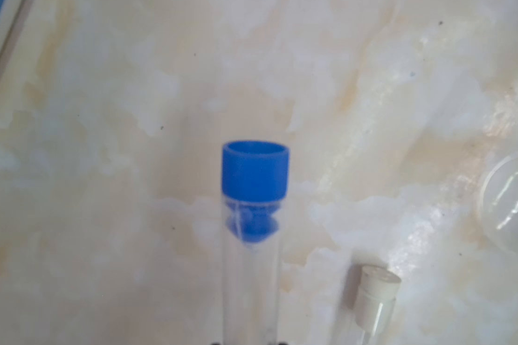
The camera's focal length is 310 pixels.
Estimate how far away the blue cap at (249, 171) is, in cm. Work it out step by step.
Physical span ~ 1.4 cm
Opposite edges: (222, 170), (287, 173)
Span in the image = sqrt((287 - 222)**2 + (173 - 170)**2) = 65 px
Distance = focal length * physical span / span in the image = 310 * 1.4 / 65 = 6.7 cm
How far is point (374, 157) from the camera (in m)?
0.131
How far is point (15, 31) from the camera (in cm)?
14.2
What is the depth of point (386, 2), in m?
0.124
